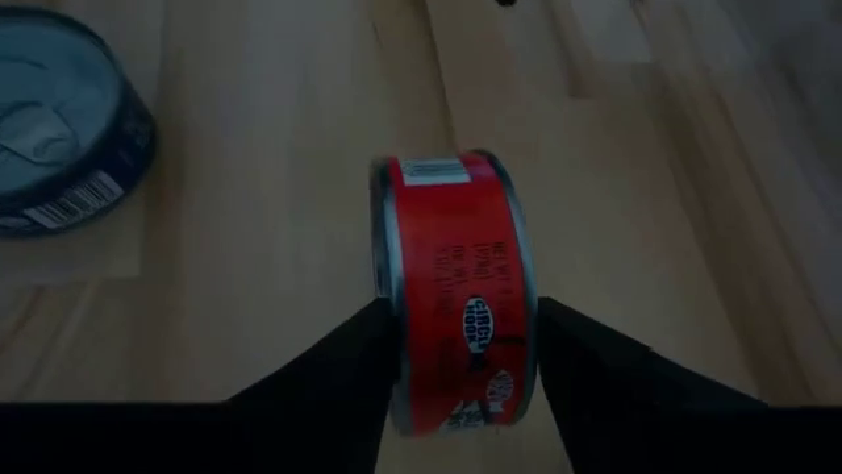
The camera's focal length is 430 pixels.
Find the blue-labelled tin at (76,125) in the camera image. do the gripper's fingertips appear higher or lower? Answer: Lower.
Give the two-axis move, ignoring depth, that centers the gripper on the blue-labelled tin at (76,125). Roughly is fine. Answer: 135 millimetres to the left and 41 millimetres up.
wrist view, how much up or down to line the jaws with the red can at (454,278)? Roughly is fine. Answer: 16 millimetres up.
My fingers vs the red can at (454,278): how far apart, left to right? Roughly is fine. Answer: 4 millimetres to the left.
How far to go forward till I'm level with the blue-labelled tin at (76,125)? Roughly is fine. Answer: ~60 millimetres.
